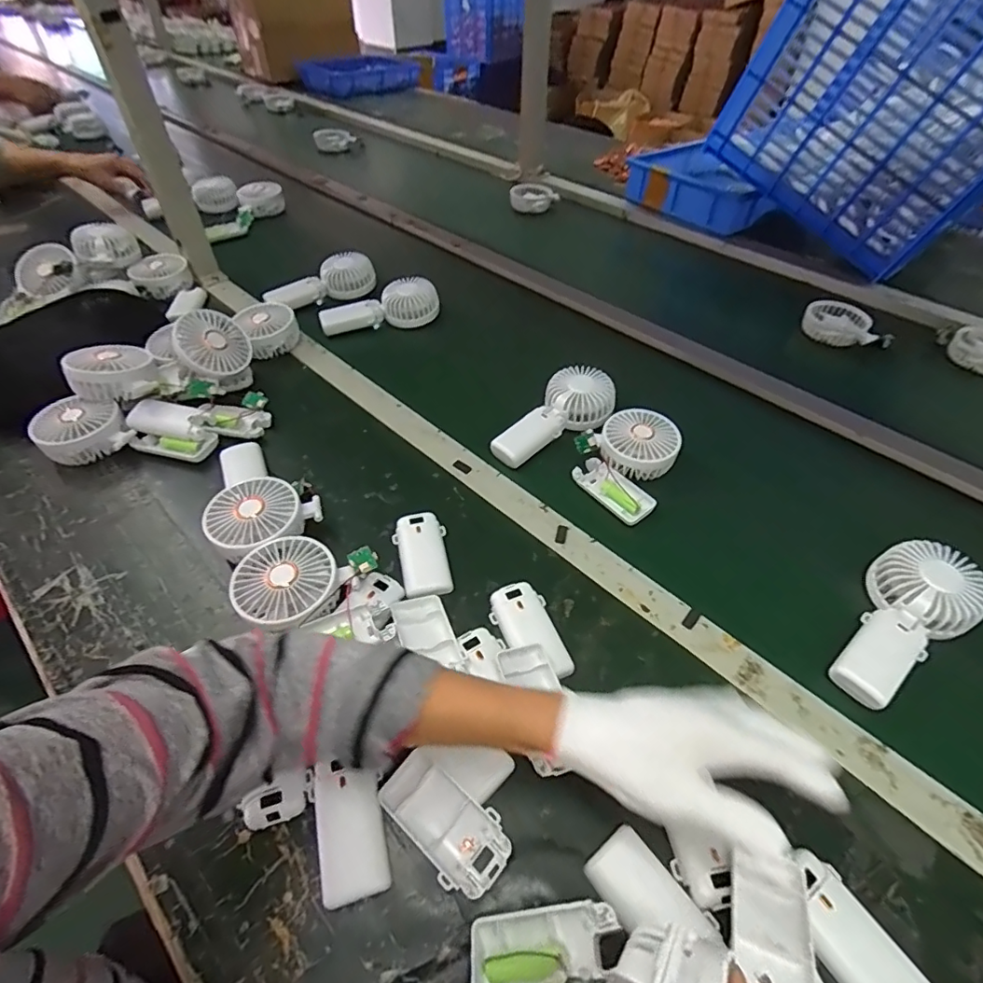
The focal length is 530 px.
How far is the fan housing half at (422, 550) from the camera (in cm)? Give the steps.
Edge pixels: (415, 513), (427, 596)
True size ≈ 8.0 cm
Size in the image = √((427 - 415)² + (596 - 513)²) = 84 px
Distance from the camera = focal length · true size / size in the image = 530 · 8.0 / 84 = 50.5 cm
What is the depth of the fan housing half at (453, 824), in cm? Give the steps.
Edge pixels: (391, 774), (500, 876)
True size ≈ 10.2 cm
Size in the image = √((500 - 391)² + (876 - 774)²) = 149 px
Distance from the camera = focal length · true size / size in the image = 530 · 10.2 / 149 = 36.3 cm
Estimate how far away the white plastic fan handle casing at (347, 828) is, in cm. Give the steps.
Edge pixels: (328, 763), (339, 908)
True size ≈ 9.9 cm
Size in the image = √((339 - 328)² + (908 - 763)²) = 145 px
Distance from the camera = focal length · true size / size in the image = 530 · 9.9 / 145 = 36.2 cm
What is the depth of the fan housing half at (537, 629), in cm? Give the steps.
Edge pixels: (515, 583), (559, 678)
True size ≈ 9.1 cm
Size in the image = √((559 - 515)² + (678 - 583)²) = 105 px
Distance from the camera = focal length · true size / size in the image = 530 · 9.1 / 105 = 45.9 cm
